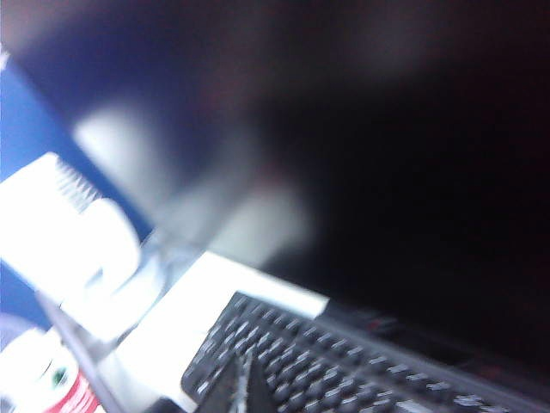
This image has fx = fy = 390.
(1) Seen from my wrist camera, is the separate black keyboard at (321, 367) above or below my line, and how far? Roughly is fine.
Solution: Down: 28 centimeters.
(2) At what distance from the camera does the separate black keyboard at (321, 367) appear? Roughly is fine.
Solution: 41 centimeters.
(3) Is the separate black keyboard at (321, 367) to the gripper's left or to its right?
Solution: Right.
